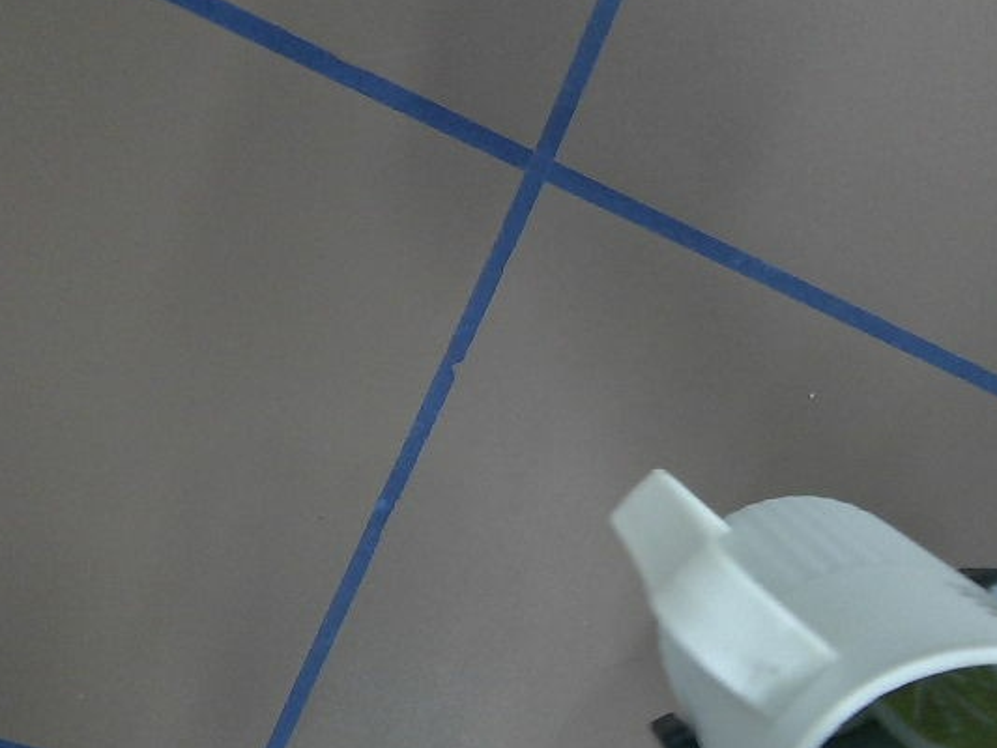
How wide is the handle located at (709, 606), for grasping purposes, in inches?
0.8 in
